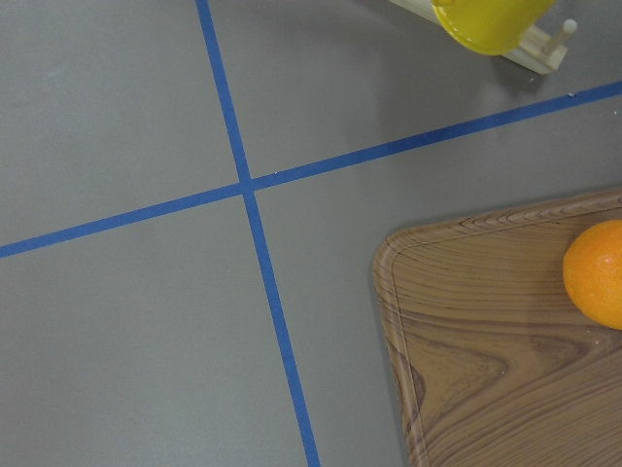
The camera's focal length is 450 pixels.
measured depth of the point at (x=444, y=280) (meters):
0.35
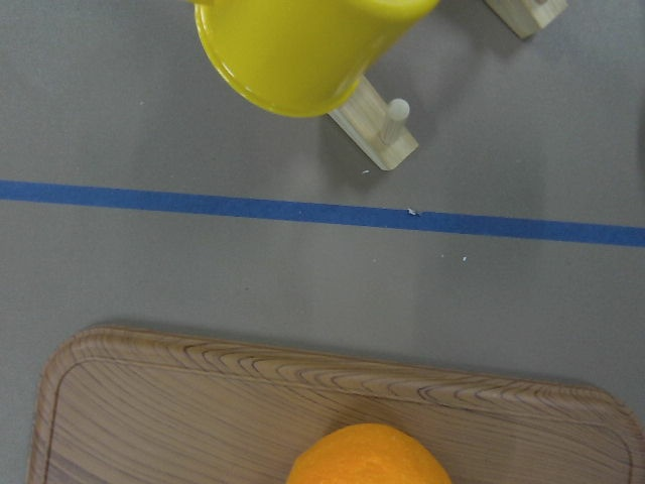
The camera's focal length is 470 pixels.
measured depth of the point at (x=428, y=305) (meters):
0.24
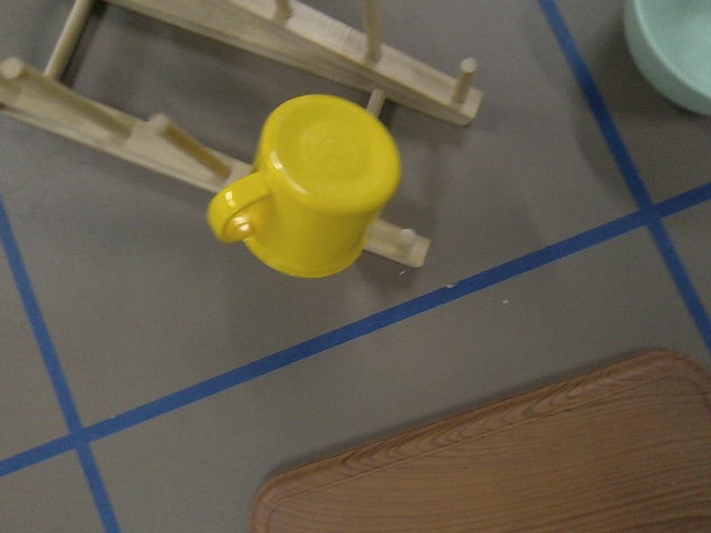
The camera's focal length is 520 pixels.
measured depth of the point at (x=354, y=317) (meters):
0.34
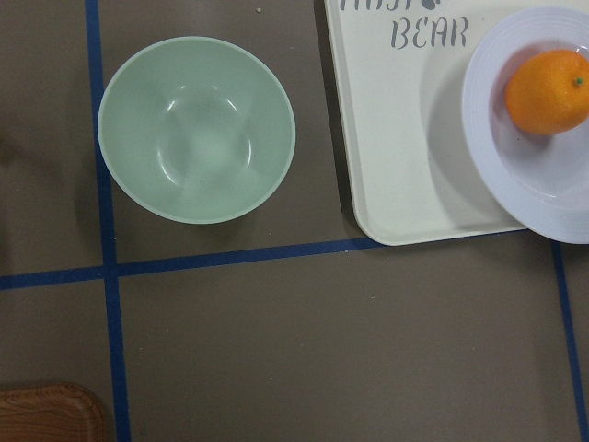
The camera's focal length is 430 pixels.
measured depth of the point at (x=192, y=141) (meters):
0.33
